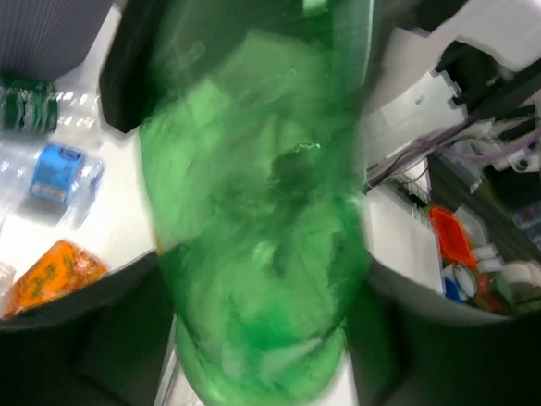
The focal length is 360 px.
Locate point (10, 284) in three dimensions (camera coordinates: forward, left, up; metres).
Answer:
(0.359, 0.261, -0.082)

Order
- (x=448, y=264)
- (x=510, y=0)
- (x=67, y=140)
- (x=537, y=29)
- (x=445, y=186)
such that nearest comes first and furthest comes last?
(x=510, y=0) < (x=537, y=29) < (x=67, y=140) < (x=448, y=264) < (x=445, y=186)

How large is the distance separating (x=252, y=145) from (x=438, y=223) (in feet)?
3.327

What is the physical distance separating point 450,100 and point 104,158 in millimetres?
448

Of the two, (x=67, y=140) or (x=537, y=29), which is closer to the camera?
(x=537, y=29)

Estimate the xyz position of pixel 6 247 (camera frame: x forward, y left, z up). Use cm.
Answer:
(37.2, 27.5, -4.6)

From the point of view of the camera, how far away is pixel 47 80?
1.539ft

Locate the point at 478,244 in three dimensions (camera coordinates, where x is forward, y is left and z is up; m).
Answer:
(1.091, -0.636, -0.127)

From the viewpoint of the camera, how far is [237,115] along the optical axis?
9.5 centimetres

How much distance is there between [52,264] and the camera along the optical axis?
34.1 centimetres

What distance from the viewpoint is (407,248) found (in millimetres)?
863

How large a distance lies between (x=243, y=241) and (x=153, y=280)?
3.3 cm

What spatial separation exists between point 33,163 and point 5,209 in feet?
0.225

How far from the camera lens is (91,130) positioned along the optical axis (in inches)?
19.10

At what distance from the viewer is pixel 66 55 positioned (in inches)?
17.94

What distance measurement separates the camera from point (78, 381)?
0.125 ft

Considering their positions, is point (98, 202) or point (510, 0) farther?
point (98, 202)

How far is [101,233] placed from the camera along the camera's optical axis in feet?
1.448

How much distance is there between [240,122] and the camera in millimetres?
95

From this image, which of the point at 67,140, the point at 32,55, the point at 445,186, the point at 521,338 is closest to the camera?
the point at 521,338

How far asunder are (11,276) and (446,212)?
3.381 ft

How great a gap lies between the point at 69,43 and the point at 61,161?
162 millimetres

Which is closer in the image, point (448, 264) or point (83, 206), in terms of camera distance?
point (83, 206)
